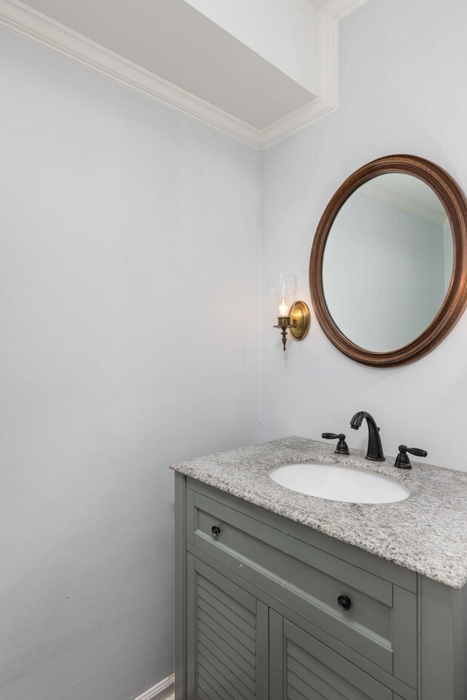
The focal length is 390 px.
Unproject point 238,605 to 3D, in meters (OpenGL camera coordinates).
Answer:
(0.01, -0.74, -1.13)

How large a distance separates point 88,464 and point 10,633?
0.53 m

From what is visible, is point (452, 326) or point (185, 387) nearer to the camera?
point (452, 326)

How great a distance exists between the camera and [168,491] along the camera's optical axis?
158cm

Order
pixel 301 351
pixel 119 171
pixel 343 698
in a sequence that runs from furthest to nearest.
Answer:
pixel 301 351 > pixel 119 171 > pixel 343 698

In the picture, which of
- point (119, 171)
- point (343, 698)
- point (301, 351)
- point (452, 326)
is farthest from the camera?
point (301, 351)

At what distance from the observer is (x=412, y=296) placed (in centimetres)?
134

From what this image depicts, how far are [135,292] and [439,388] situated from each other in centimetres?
114

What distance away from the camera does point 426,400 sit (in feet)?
4.31

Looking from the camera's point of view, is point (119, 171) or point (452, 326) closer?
point (452, 326)

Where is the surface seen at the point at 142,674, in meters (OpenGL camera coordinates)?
(-0.35, -1.24, -1.48)

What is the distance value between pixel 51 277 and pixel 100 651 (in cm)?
132

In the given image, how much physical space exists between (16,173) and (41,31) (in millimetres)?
489

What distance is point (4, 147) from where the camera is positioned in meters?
1.22

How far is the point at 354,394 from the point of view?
1535 mm

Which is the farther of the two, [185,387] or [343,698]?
[185,387]

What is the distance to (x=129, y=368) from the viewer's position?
1.49m

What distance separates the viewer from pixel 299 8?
1.55 metres

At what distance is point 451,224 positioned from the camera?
4.08ft

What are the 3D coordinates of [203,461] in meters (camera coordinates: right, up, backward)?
(-0.11, -0.39, -1.35)

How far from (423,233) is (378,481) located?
841 mm

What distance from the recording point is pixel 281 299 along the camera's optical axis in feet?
5.65

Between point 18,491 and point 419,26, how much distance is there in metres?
2.03
